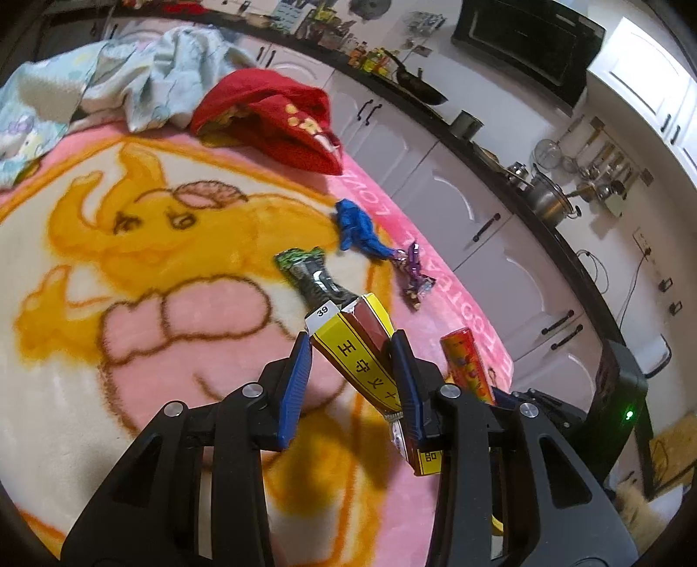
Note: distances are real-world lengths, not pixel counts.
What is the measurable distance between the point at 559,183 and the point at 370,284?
1.30 meters

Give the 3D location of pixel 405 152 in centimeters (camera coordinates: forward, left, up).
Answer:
(98.6, -23.1, 50.5)

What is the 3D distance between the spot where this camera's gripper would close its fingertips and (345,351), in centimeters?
1.2

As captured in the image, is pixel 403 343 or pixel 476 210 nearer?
pixel 403 343

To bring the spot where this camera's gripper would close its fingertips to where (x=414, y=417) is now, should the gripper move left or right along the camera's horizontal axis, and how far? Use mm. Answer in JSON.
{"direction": "right", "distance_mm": 19}

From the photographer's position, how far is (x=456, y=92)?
4.110 feet

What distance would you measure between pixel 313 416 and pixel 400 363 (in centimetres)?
10.5

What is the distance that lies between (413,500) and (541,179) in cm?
117.8

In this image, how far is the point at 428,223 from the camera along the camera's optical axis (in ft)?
3.15

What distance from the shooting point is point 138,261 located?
0.515 ft

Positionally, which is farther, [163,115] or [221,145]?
[221,145]

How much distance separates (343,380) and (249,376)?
7.5 cm

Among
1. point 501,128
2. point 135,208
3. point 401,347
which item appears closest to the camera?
point 401,347

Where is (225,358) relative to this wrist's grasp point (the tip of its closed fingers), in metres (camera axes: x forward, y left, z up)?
(0.030, 0.082, -0.019)

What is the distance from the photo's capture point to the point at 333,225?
332 mm

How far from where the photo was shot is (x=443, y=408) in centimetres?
7.0

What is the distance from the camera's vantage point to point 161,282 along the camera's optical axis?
0.16 meters

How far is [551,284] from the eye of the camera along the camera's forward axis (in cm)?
65.8

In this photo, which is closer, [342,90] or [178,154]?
[178,154]

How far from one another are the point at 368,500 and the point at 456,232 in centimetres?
88.8

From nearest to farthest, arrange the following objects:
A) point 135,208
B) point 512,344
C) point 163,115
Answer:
point 135,208
point 163,115
point 512,344

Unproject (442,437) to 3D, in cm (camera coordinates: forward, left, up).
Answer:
(6.1, -2.6, -4.4)

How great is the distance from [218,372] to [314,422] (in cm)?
7.3

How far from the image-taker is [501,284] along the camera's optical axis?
0.78 m

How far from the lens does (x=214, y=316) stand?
17.3 centimetres

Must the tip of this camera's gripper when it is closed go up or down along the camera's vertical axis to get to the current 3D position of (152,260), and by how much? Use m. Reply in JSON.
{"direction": "up", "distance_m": 0.048}

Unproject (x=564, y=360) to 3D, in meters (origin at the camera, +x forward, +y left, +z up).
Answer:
(0.625, -0.694, -0.266)
